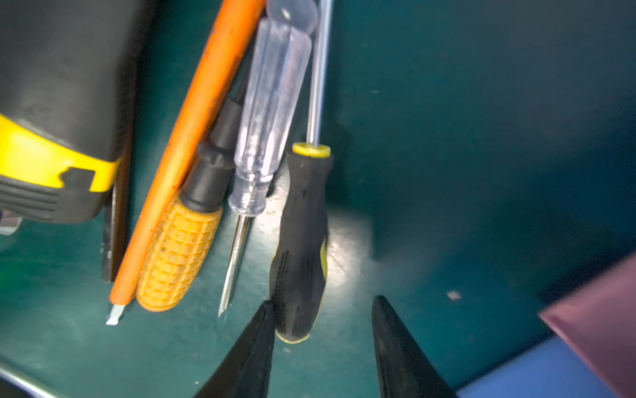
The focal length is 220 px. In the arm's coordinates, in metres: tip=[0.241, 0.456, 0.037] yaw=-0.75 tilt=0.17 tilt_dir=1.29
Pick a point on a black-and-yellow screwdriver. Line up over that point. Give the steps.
Black-and-yellow screwdriver: pixel (299, 264)
Spot straight below the gripper: (316, 315)
Error right in the image ≈ -0.005 m
Error up in the image ≈ 0.025 m
Image right, in the arm's axes = (cos(yaw), sin(yaw)) = (cos(-0.75), sin(-0.75)) = (0.732, -0.682)
Image up, in the arm's axes = (-sin(yaw), cos(yaw)) = (0.682, 0.732)
Move = error right × image right + error up × image up = -0.005 × (0.732, -0.682) + 0.025 × (0.682, 0.732) = (0.013, 0.022) m
Goal = tip + move = (0.241, 0.456) + (0.013, 0.022) = (0.254, 0.478) m
Length of the move = √(0.013² + 0.022²) = 0.026 m
Lined up before moving (within 0.02 m)? 0.026 ≥ 0.02, so no
